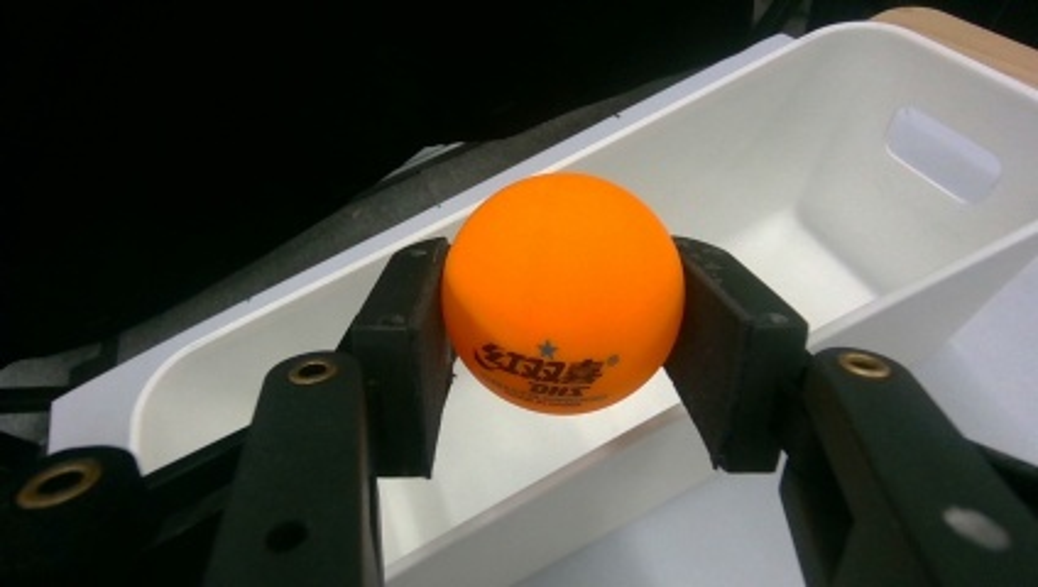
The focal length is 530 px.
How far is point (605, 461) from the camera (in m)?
0.13
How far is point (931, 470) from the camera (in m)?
0.06
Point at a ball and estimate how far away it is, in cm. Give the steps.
Pixel: (564, 280)
Edge pixels: (443, 317), (681, 269)
Apparent size = sqrt((681 - 443)^2 + (317 - 269)^2) = 243 px
Actual size: about 4.2 cm
Depth = focal length * actual size / apparent size = 530 * 4.2 / 243 = 9.2 cm
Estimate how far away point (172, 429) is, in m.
0.17
